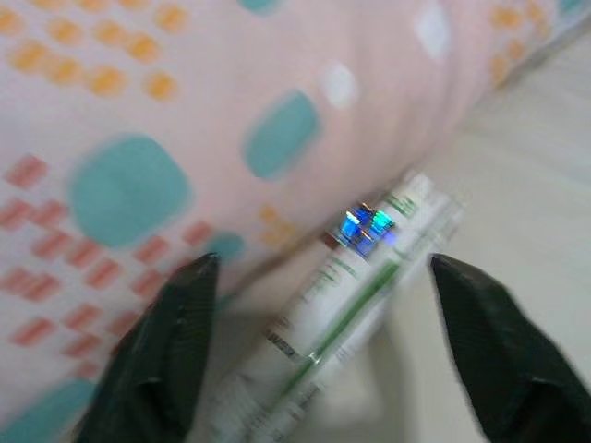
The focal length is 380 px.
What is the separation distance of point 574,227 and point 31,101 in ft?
0.725

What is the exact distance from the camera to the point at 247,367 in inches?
5.87

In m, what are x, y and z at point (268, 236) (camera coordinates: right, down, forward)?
(-0.010, 0.006, 0.127)

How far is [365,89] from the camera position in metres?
0.125

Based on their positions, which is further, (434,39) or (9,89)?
(434,39)

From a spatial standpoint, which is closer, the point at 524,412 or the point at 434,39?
the point at 524,412

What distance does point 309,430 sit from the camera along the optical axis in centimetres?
14.6

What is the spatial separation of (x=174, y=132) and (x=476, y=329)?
90 mm

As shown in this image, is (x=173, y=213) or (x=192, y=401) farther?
(x=173, y=213)

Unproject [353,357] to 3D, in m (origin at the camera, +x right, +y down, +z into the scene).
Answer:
(0.024, 0.058, 0.156)

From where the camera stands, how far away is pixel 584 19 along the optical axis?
19.8 cm

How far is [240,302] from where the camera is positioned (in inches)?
6.30

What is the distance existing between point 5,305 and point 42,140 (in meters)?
0.043

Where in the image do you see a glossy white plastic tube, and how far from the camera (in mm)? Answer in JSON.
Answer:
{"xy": [351, 277], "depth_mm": 164}

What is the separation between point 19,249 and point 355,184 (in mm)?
107

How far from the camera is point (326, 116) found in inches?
4.68

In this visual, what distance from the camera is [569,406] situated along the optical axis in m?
0.063

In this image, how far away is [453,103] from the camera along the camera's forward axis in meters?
0.160
